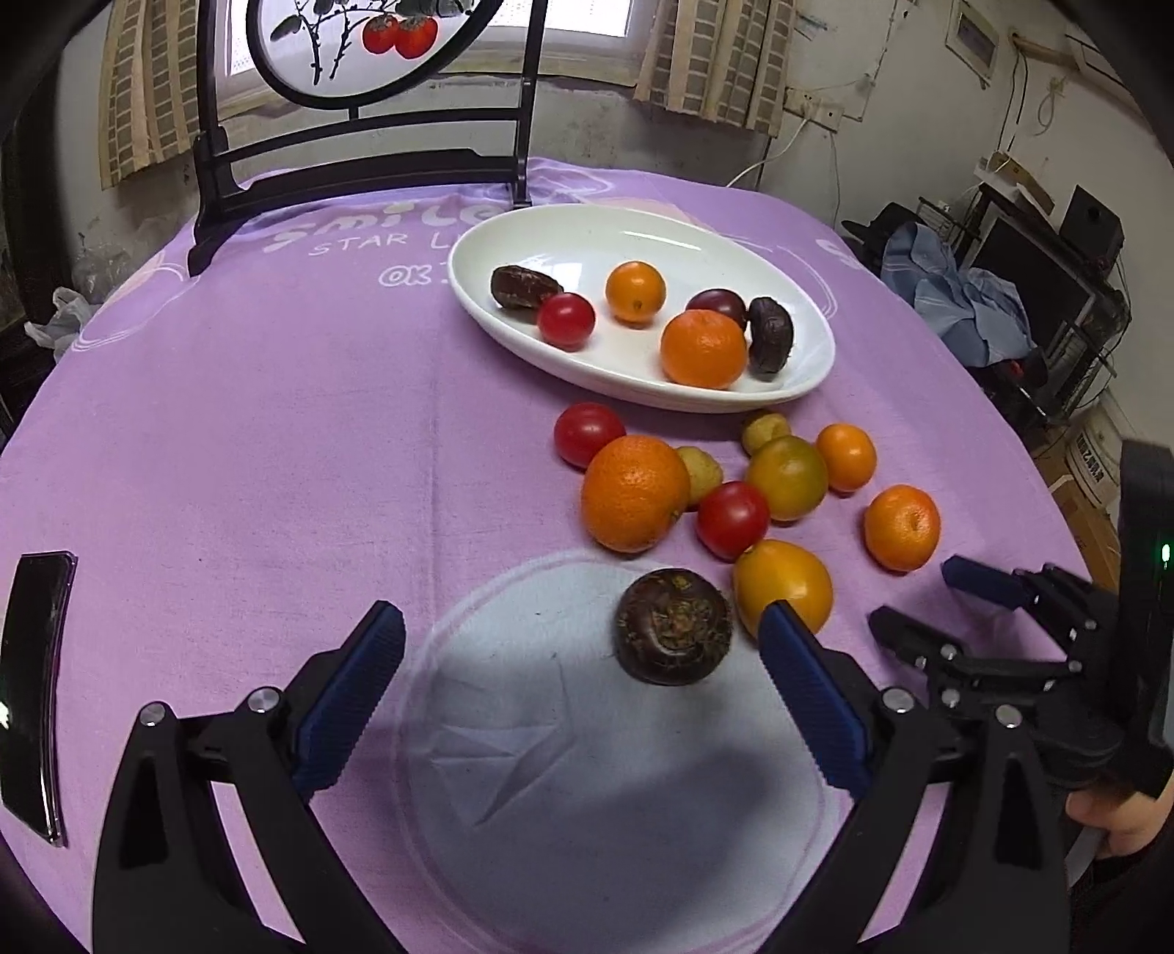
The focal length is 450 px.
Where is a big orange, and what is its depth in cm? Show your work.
Location: (633, 498)
Edge pixels: (596, 540), (668, 445)
Size in pixels = sqrt((668 - 596)**2 + (540 - 445)**2) = 119 px
Actual size ~ 4.3 cm
Distance = focal length * actual size / size in pixels = 450 * 4.3 / 119 = 16.3 cm
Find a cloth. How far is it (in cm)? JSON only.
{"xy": [283, 439], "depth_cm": 18.4}
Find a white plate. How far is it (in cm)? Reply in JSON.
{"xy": [572, 243], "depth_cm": 32.2}
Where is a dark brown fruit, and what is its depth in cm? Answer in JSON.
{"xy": [674, 624], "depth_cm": 13.9}
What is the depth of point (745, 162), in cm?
89.0
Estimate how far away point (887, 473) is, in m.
0.226
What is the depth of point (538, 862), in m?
0.102
